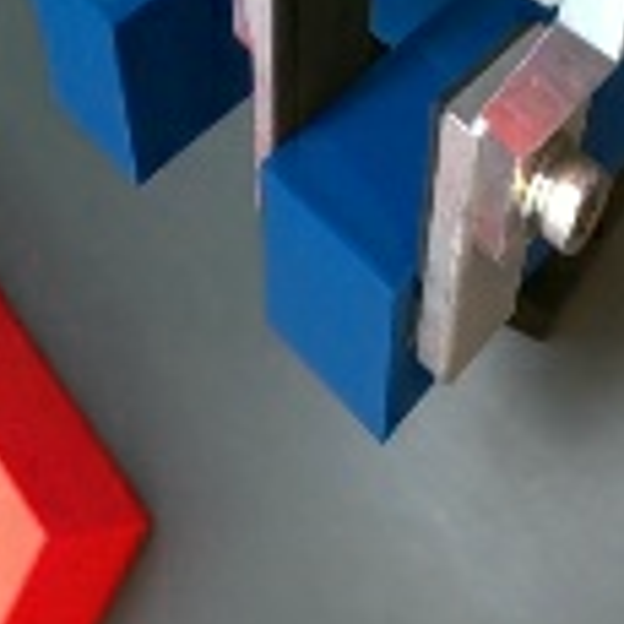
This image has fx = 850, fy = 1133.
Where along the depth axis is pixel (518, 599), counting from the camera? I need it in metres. Around 0.235m.
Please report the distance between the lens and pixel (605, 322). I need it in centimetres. The depth is 23.1cm.
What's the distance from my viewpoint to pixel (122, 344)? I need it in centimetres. Maybe 30.4cm.
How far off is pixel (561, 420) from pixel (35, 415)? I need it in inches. approx 6.8in
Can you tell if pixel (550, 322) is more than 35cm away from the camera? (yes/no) no
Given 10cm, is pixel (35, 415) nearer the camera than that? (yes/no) no
